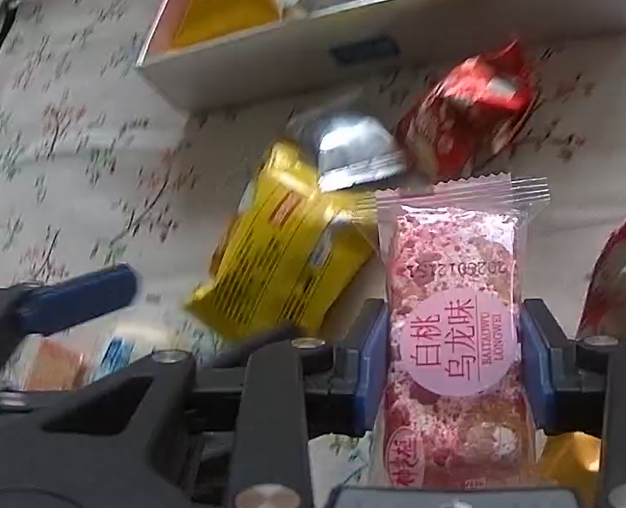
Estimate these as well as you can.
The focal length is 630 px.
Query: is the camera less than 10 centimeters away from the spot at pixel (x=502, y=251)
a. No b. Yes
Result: a
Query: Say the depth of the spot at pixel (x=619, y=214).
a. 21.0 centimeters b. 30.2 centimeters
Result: a
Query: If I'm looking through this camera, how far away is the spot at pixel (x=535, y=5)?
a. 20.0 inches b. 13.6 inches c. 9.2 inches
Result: c
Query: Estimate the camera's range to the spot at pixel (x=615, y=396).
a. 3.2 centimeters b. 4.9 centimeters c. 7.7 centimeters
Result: c
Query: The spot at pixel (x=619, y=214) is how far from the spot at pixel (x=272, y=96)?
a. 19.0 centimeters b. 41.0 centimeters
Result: a
